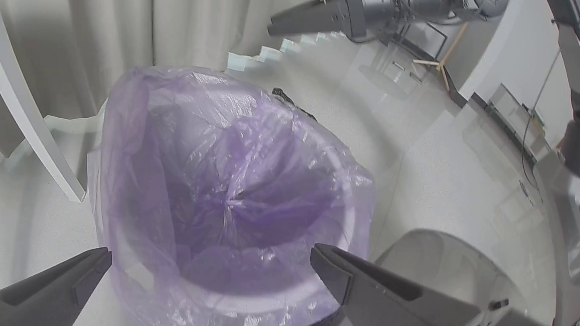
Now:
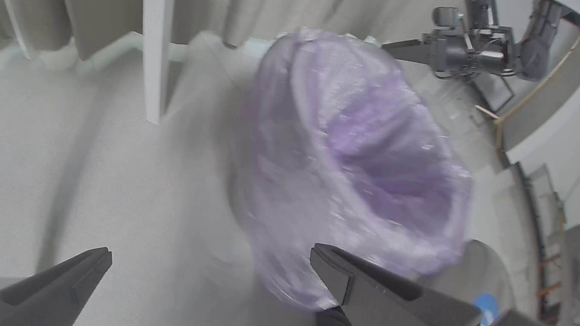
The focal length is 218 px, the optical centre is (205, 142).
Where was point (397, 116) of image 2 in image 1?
[279, 137]
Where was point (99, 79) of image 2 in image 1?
[25, 169]
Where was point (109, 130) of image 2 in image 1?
[41, 218]
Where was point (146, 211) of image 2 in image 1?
hidden
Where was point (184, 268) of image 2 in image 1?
out of view
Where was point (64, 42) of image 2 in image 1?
out of view
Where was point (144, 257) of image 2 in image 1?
out of view
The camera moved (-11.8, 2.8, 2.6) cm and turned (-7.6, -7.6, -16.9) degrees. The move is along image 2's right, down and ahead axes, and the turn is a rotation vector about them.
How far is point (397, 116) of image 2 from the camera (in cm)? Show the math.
In image 1: (279, 137)
Lens distortion: too large to triangulate
Estimated depth ≈ 22.0 cm
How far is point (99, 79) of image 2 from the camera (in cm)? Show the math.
In image 1: (25, 169)
Lens distortion: too large to triangulate
Estimated depth ≈ 43.3 cm
